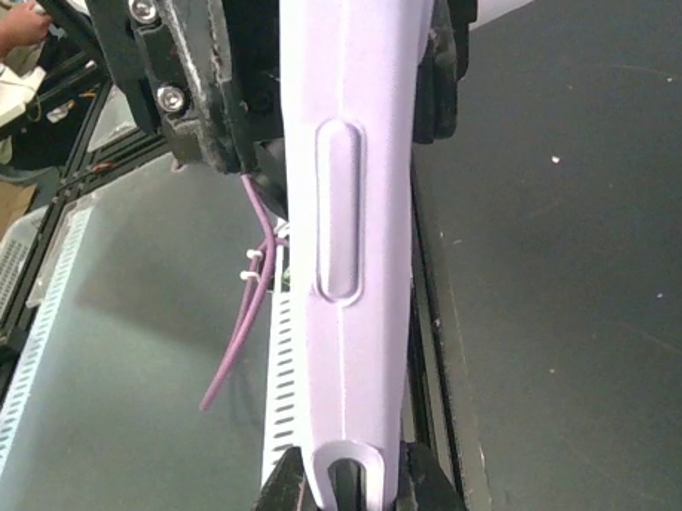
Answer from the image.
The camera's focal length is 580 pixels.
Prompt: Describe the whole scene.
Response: A pale lilac moulded plastic part, long and narrow with a raised oval ridge, fills the middle of the view, its lower end between dark gripper fingers. Behind it are a grey-green surface with white perforated strips on the left and a dark, speckled surface on the right. Black hardware with metal screws and a purple cable hang near the top, and part of a person's hand or arm shows in the top left corner.

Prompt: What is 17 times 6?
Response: It's 102.

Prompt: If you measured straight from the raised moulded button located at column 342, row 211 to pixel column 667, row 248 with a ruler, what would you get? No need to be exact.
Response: ~407 millimeters

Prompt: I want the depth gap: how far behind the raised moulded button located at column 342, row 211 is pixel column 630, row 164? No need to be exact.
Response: ~395 millimeters

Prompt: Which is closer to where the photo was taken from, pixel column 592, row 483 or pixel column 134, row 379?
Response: pixel column 592, row 483

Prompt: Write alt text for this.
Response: A pale lilac plastic part seen close up at a gripper, above grey and dark work surfaces.

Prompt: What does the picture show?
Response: It shows a long, pale lilac plastic piece in front of a wrist camera, with black hardware, a purple cable and work surfaces around it.

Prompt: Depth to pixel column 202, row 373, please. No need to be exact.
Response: ~545 millimeters

